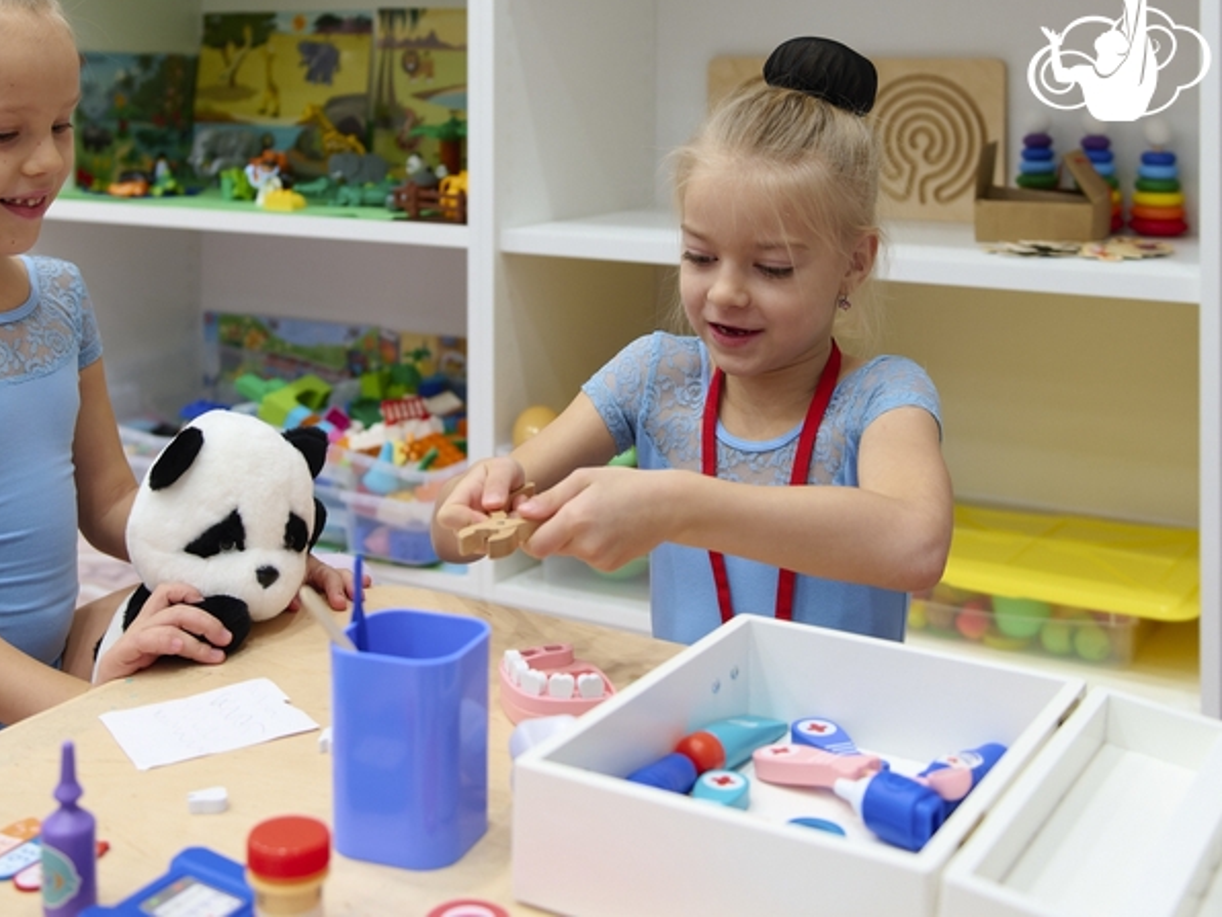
proximity winner the yellow plastic tray at <1077, 563> vs the panda plush toy at <226, 520>: The panda plush toy
farther from lens, the cardboard box on shelf at <1040, 206> or the surface at <206, 7>: The surface at <206, 7>
more distant of the surface at <31, 499> / the surface at <743, 745>: The surface at <31, 499>
